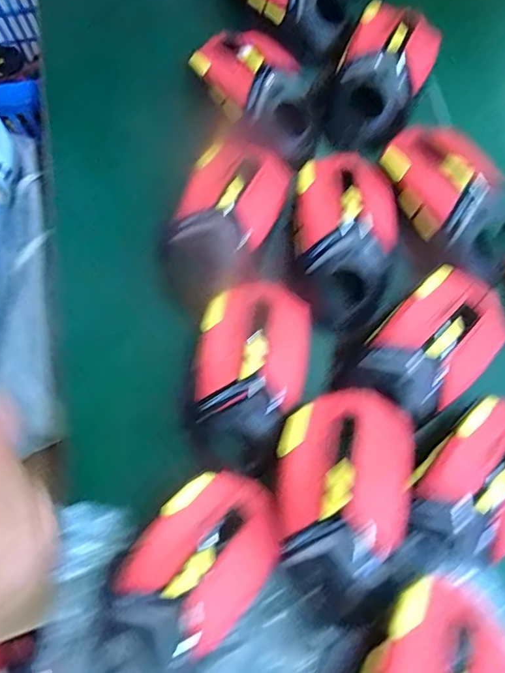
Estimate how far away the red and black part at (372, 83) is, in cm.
34.7
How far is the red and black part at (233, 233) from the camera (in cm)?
31.7
